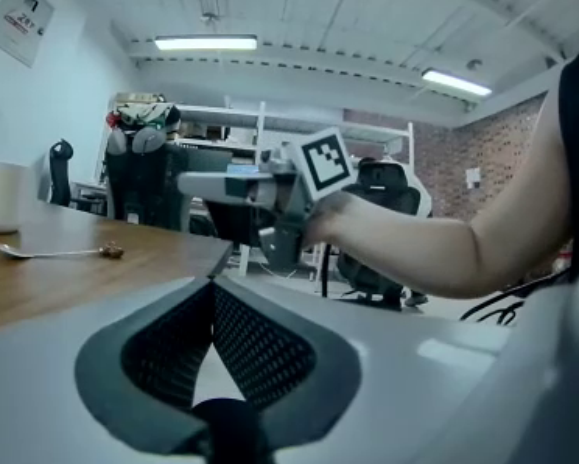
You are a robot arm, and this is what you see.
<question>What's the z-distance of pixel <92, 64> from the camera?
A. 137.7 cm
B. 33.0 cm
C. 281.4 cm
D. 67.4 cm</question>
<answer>A</answer>
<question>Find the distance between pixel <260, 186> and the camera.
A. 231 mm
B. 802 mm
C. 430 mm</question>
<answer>A</answer>
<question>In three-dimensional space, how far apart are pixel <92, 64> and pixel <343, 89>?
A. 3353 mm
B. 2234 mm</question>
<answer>A</answer>
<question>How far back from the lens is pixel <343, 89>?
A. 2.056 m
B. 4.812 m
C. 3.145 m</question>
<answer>C</answer>
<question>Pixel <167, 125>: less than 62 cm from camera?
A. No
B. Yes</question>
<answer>A</answer>
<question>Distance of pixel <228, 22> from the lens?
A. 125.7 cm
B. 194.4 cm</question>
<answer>B</answer>
